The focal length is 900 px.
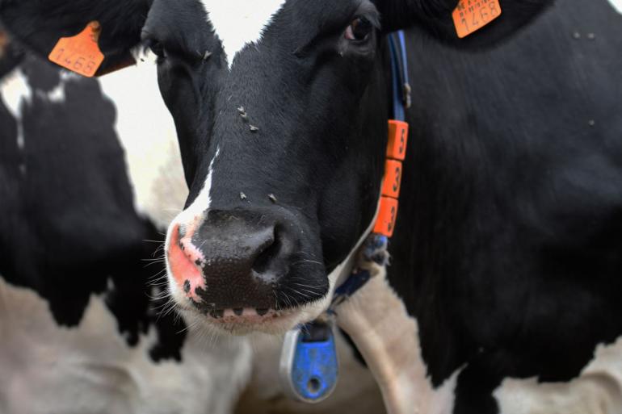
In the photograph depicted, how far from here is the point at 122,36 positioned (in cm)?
252

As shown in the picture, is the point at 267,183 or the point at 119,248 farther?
the point at 119,248

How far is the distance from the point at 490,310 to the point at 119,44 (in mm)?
1335

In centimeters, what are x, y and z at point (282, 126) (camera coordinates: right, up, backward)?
(-6, 17, -188)

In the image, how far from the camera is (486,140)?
2.72 m

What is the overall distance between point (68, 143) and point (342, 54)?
1273 mm

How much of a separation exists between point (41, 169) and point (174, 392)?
85 centimetres

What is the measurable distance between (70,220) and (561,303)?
1.56 meters

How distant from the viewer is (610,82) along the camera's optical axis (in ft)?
8.98

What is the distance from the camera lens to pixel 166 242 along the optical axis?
182 centimetres

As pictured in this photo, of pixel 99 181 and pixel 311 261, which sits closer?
pixel 311 261

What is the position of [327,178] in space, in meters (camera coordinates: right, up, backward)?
(0.04, 0.06, -2.00)

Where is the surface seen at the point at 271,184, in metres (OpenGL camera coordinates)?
(-0.08, 0.05, -1.81)

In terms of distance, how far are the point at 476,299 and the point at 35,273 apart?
1423mm

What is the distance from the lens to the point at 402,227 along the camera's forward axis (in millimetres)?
2645

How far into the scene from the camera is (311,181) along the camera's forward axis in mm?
1938

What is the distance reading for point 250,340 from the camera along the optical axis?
297 cm

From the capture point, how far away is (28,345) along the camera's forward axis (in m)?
2.99

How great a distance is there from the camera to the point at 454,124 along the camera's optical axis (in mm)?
2697

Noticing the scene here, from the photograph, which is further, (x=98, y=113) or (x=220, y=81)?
(x=98, y=113)

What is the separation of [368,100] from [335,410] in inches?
53.1
